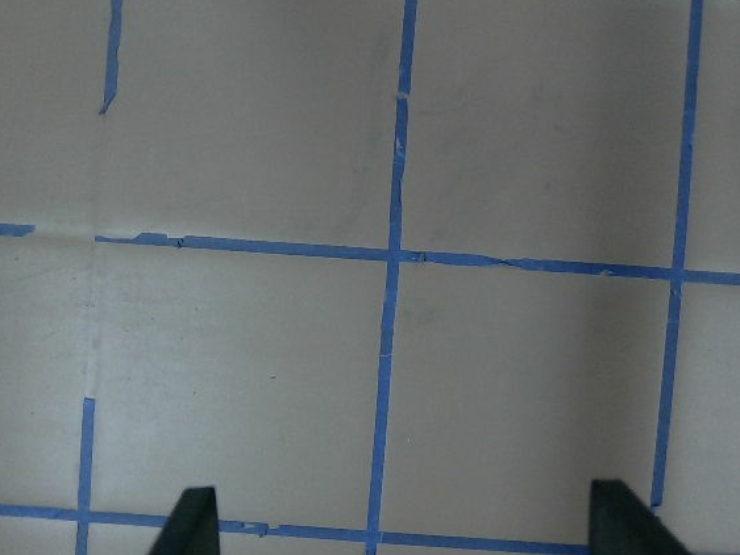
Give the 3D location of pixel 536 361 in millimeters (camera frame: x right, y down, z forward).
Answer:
(140, 71, 520)

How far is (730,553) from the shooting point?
52.8cm

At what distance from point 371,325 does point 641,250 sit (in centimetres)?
23.5

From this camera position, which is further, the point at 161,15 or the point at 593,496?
the point at 161,15

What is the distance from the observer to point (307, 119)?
51.1cm

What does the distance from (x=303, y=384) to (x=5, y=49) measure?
37.7cm

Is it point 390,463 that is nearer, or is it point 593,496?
point 593,496

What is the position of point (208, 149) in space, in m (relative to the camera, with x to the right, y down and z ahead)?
(-0.135, -0.108, 0.510)

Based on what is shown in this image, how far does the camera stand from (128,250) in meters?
0.511

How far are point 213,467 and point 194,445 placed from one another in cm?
2.5

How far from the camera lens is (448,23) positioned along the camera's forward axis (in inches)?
20.10

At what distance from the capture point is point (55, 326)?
51.1 centimetres

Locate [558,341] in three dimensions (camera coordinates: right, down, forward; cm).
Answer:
(15.9, 5.4, 52.0)

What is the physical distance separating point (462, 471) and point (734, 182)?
0.333 metres

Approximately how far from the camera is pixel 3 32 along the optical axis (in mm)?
503

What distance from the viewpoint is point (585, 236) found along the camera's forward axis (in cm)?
51.8

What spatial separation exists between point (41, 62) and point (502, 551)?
22.36 inches

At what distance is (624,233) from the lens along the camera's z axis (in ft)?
1.702

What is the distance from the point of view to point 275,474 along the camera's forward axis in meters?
0.518

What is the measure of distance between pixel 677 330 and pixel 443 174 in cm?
23.8

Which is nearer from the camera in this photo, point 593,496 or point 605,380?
point 593,496
